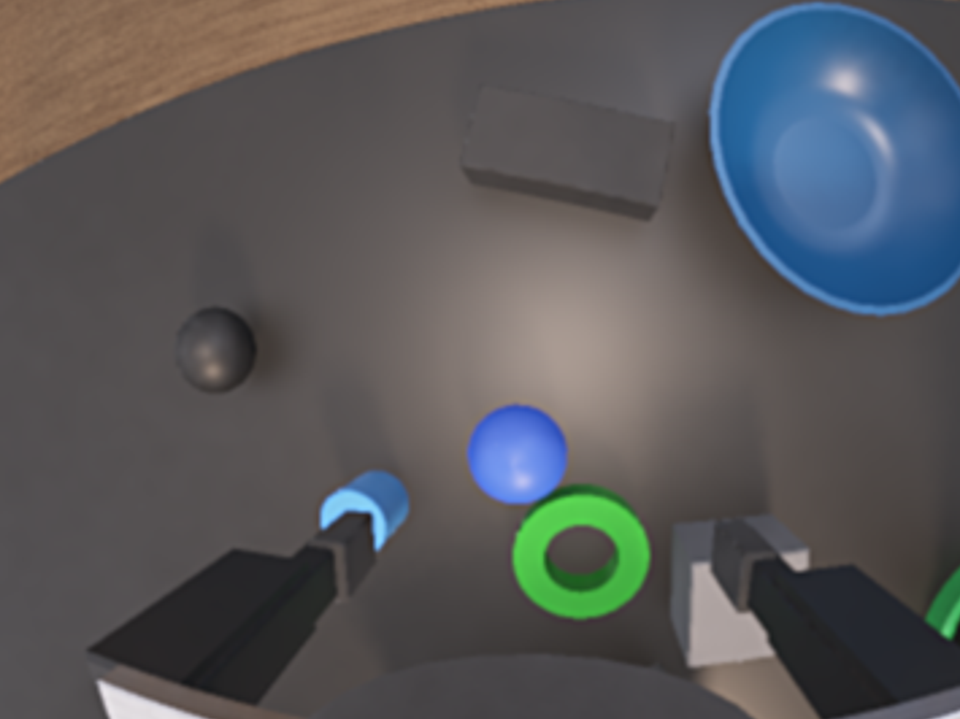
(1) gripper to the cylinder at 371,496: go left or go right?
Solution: Left
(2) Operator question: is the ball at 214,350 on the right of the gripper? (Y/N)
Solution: N
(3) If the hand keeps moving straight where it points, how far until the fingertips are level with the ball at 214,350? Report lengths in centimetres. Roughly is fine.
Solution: 7 centimetres
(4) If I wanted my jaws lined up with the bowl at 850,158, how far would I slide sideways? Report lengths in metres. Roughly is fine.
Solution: Right by 0.14 metres
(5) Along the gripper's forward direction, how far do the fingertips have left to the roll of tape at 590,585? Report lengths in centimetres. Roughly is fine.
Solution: 9 centimetres
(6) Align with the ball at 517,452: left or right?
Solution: Left
